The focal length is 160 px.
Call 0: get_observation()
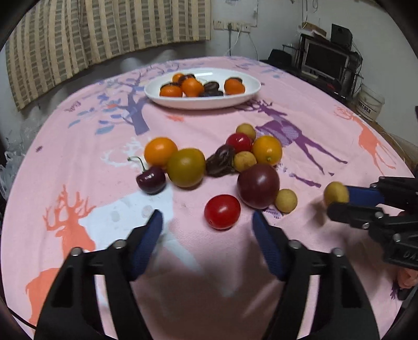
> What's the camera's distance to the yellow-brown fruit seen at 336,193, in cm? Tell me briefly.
About 10.3 centimetres.
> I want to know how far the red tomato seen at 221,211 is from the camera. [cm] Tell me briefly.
The camera is 12.2 centimetres from the red tomato seen at 221,211.
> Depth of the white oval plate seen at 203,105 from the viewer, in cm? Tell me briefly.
Roughly 24.4 centimetres from the viewpoint.
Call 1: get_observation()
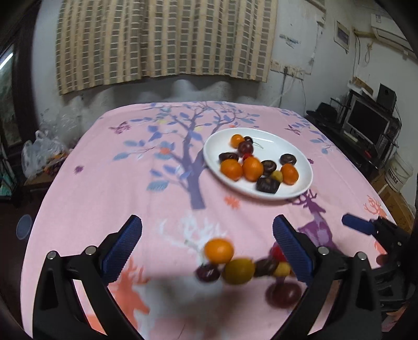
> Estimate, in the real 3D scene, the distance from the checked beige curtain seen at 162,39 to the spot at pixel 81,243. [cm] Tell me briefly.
Roughly 91.0 centimetres in a straight line.
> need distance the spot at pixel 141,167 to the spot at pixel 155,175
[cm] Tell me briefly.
The distance is about 4.1 centimetres.
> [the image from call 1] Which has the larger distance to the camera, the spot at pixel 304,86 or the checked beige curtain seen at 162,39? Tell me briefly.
The spot at pixel 304,86 is the more distant one.
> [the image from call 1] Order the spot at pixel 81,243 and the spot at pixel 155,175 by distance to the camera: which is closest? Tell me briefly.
The closer one is the spot at pixel 81,243.
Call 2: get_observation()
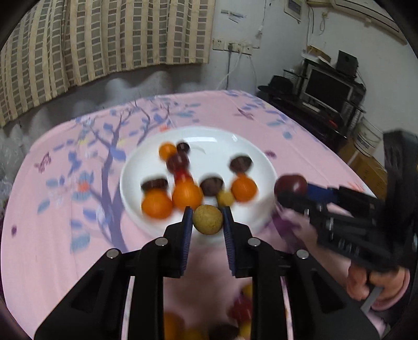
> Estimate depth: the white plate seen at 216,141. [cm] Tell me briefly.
Estimated at 33.7 centimetres.
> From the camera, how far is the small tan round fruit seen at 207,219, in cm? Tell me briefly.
Approximately 10.9 centimetres.
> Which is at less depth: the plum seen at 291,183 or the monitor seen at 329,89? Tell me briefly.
Should be the plum.
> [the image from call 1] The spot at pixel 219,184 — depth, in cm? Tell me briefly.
Approximately 29.8 centimetres.
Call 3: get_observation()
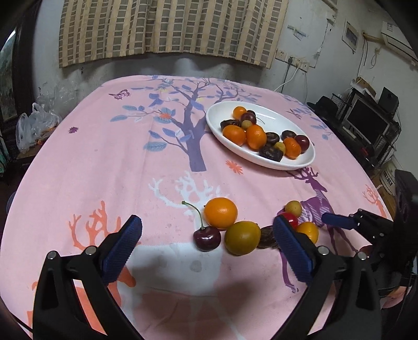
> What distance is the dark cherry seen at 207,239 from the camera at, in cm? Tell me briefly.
15.5 centimetres, roughly.
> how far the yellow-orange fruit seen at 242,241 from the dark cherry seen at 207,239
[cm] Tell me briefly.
That's roughly 3.6 centimetres.
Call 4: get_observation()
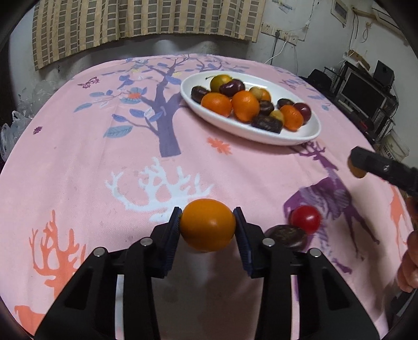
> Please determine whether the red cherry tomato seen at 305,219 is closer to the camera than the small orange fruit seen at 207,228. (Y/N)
N
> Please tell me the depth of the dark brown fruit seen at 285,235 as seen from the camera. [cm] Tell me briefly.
The camera is 10.5 centimetres from the dark brown fruit seen at 285,235.
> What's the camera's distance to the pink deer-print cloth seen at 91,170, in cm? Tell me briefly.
Maybe 14.6 centimetres.
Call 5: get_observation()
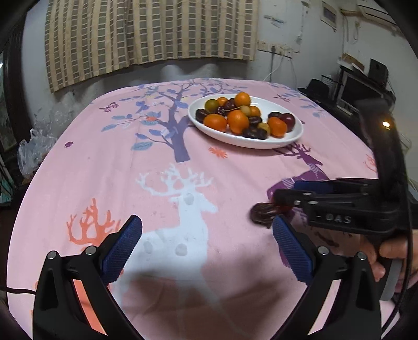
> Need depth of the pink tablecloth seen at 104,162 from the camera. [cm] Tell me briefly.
Roughly 23.6 centimetres.
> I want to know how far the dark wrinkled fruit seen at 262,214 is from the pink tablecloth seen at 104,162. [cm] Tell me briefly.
About 25.4 centimetres, straight-line.
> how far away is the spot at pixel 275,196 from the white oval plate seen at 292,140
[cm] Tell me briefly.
That's roughly 13.1 centimetres.
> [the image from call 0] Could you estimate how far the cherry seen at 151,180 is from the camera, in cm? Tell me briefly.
About 15.0 centimetres from the camera.
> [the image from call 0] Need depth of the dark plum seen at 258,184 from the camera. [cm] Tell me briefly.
Estimated at 12.9 centimetres.
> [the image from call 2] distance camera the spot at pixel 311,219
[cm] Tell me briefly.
It's roughly 11.5 centimetres from the lens.
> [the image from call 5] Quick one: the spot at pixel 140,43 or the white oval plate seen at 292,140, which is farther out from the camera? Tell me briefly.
The spot at pixel 140,43, it's more distant.
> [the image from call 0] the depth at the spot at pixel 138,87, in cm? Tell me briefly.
Its depth is about 37.4 centimetres.
